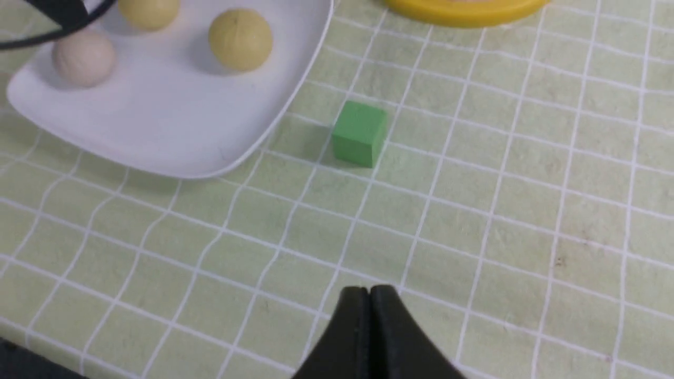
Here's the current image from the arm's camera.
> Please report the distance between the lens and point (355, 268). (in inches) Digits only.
13.8
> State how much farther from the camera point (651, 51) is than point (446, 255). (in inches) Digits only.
3.3
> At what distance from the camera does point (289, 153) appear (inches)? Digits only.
15.8
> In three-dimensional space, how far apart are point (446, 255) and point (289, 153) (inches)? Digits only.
6.1
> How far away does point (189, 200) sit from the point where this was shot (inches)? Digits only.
15.1
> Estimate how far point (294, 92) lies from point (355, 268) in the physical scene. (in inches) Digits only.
6.4
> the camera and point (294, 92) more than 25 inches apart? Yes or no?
no
